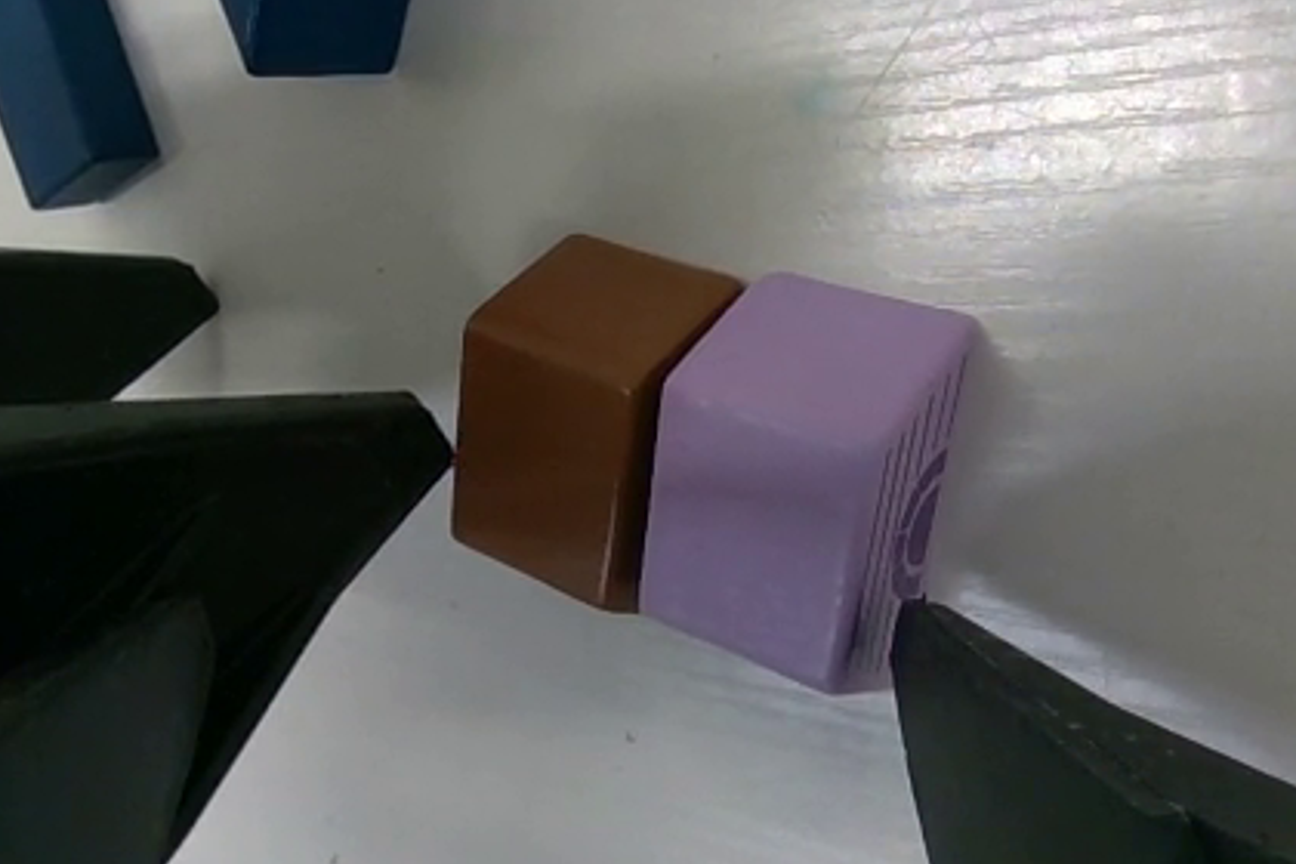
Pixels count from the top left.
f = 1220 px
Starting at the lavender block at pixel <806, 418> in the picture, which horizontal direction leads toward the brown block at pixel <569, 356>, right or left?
Left
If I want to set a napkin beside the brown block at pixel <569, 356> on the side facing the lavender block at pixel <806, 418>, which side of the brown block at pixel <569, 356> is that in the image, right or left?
Right
